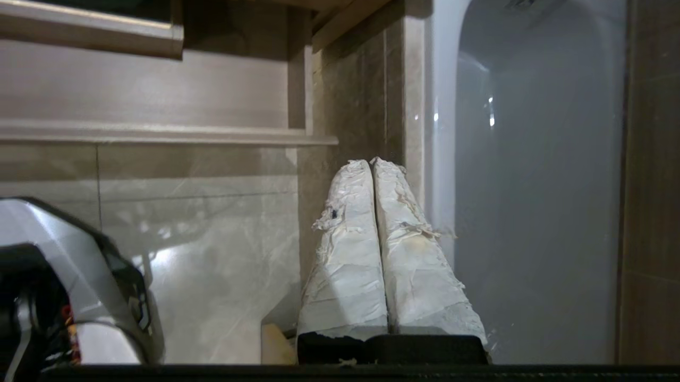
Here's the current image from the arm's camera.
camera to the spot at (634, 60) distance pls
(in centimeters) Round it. About 93 centimeters from the camera.
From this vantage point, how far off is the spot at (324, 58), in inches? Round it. About 32 inches.
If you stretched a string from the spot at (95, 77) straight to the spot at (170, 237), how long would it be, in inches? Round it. That's roughly 18 inches.
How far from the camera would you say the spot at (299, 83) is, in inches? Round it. Roughly 31 inches.
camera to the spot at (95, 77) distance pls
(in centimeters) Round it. That's 62 centimeters.
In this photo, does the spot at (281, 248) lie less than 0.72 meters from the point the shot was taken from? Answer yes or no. No.
